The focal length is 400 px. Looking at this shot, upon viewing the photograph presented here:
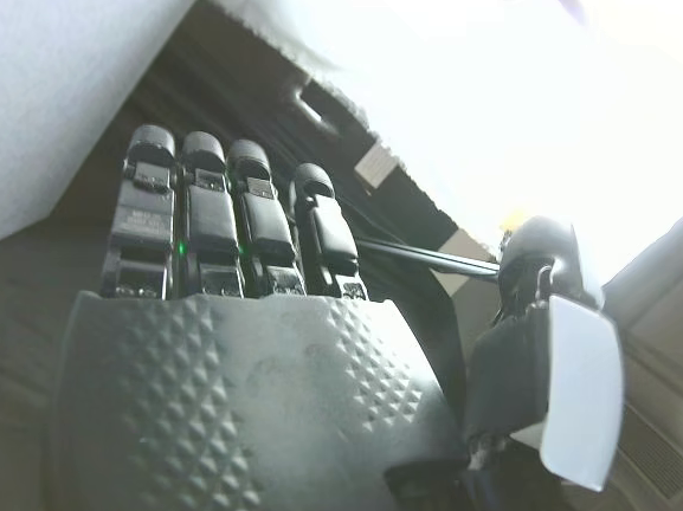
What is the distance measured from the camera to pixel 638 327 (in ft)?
4.361

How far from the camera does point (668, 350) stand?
1.249m

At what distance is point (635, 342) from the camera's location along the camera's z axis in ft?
4.327

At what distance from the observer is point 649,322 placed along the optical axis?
1.311 meters

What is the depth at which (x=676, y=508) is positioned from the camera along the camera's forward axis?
3.656 feet

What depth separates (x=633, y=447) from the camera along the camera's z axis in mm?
1218

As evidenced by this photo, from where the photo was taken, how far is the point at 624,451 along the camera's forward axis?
1231 millimetres
